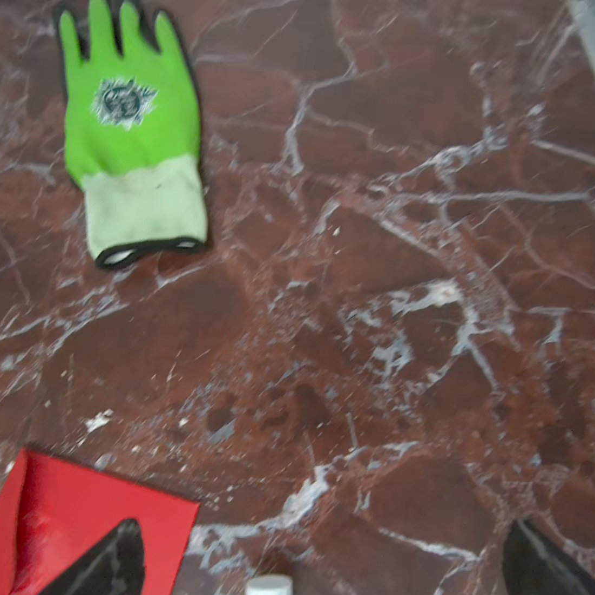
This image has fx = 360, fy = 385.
left/right + up/down from the tool axis to the white cap
(A) 26mm left; 105mm up
(B) 26mm right; 105mm up
(C) 26mm left; 105mm down
(D) 26mm right; 105mm down
(C) 26mm left; 105mm down
Along the approach direction, how far must the gripper still advance to reach the red envelope?
(A) 79mm
(B) 181mm
(C) 274mm
(D) 119mm
(A) 79mm
What is the forward (approach-axis) distance from the jaw tips to the white cap?
(A) 79mm
(B) 46mm
(C) 15mm
(D) 27mm
(B) 46mm
quick check: the red envelope left or right of the tool tip
(A) right
(B) left
(B) left
